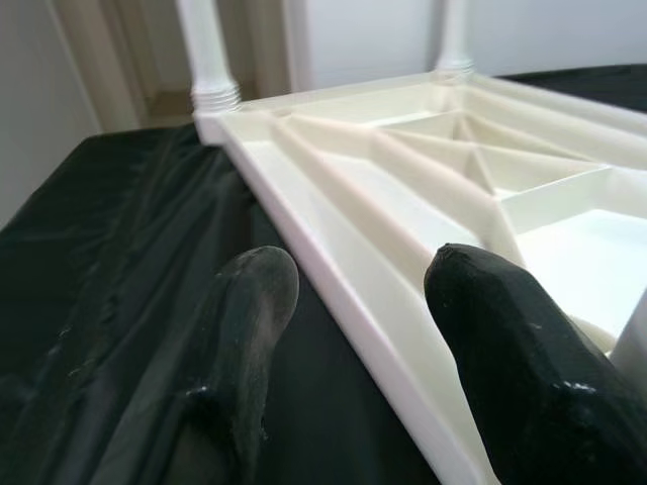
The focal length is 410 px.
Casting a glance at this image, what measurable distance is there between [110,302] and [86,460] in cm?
9.9

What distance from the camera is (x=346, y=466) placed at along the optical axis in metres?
0.15

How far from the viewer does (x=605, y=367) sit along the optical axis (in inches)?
2.26

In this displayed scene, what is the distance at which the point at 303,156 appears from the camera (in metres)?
0.35

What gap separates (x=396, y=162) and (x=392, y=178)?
0.043ft

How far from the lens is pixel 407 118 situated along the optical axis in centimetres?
45.9

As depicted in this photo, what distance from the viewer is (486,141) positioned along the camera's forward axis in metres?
0.36

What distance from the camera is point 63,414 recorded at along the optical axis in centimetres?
17.2

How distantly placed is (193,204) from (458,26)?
1.356ft

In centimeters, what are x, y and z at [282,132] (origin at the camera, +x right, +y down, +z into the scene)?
(-4.5, -10.7, 39.4)

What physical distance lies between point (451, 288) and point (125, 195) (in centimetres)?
34.0

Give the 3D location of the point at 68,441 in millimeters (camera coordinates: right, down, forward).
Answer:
(-104, 78, 162)

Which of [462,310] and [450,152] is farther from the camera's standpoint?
[450,152]

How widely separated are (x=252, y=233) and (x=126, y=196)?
0.15 meters

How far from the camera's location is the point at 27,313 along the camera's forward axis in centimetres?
23.4

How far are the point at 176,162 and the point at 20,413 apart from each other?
272 millimetres

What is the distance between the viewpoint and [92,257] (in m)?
0.28

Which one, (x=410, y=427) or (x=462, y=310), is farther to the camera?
(x=410, y=427)

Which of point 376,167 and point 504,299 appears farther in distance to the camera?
point 376,167

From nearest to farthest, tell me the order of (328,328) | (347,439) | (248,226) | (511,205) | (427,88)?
(347,439)
(328,328)
(511,205)
(248,226)
(427,88)

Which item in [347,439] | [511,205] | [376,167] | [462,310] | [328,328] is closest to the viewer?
[462,310]

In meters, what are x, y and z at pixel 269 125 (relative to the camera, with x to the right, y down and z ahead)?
(-0.061, -0.120, 0.416)

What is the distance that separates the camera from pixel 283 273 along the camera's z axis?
0.308 feet
